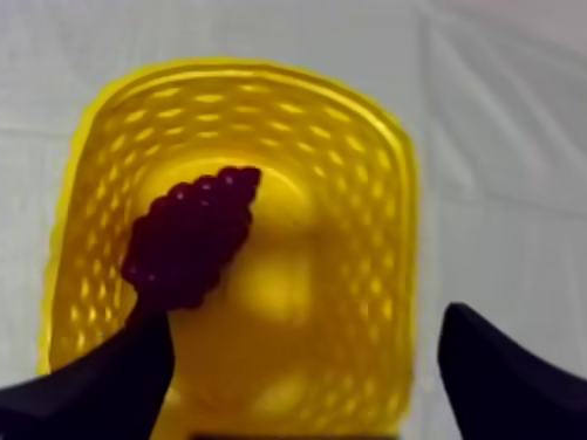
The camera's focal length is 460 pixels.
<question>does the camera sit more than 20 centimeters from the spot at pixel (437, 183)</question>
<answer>yes</answer>
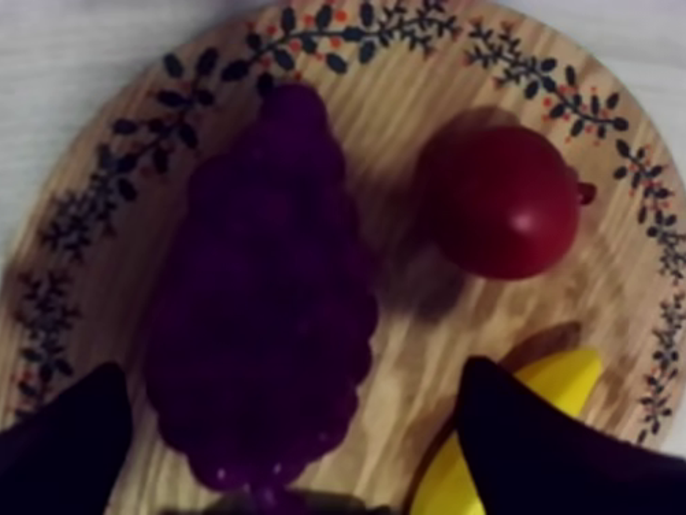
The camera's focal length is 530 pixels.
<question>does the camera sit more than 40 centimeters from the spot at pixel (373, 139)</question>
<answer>no</answer>
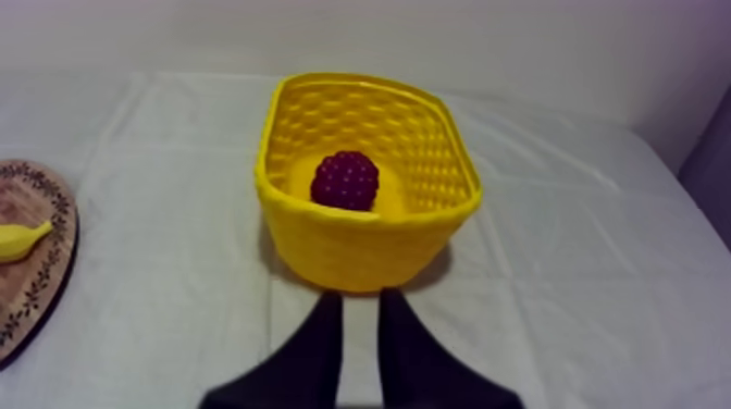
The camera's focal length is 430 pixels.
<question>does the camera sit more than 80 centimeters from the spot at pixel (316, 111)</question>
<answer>no</answer>
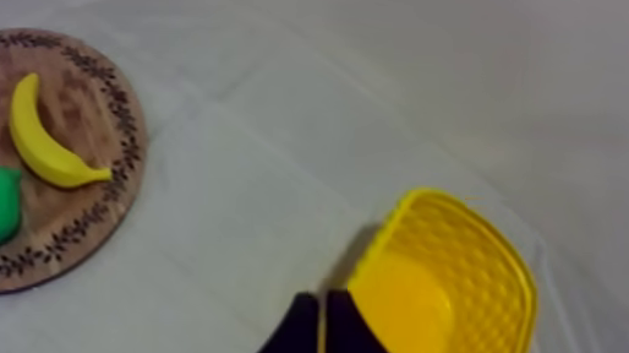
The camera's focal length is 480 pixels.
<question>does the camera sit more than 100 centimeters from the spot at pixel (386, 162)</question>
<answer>no</answer>
